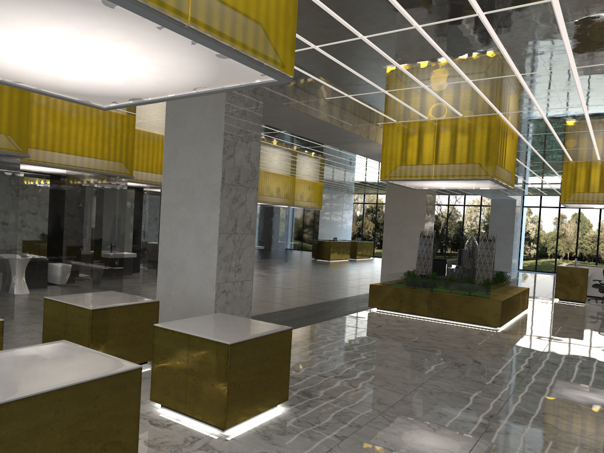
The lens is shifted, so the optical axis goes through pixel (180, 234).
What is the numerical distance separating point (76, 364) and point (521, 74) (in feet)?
34.8

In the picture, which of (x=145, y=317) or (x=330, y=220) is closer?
(x=145, y=317)

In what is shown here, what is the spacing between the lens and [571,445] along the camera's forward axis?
640 centimetres

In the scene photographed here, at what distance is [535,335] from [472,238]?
5367mm

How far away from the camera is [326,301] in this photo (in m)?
17.6

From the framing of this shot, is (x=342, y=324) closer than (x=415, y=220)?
Yes

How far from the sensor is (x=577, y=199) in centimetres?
2104

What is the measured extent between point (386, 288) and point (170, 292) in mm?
8406

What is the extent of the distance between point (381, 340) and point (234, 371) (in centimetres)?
708

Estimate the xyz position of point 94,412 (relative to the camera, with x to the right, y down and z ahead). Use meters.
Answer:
(-0.77, 1.59, 4.51)

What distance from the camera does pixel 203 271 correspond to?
1024 centimetres

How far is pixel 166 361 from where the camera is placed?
6711mm

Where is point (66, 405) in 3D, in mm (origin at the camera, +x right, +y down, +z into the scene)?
(-963, 1455, 4275)

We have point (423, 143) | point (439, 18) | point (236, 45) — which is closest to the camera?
point (236, 45)

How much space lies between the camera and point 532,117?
1370 centimetres

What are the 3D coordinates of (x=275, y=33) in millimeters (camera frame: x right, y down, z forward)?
(959, -2002, 5019)

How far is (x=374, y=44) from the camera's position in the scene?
8.96 meters

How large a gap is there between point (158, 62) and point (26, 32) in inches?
50.7

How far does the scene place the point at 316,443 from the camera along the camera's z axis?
605 centimetres

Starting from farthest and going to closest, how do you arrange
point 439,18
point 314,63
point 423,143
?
point 423,143 > point 314,63 > point 439,18

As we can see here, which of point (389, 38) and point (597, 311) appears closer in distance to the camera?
point (389, 38)

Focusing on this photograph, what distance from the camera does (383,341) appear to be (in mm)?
11755

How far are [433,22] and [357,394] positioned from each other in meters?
5.97
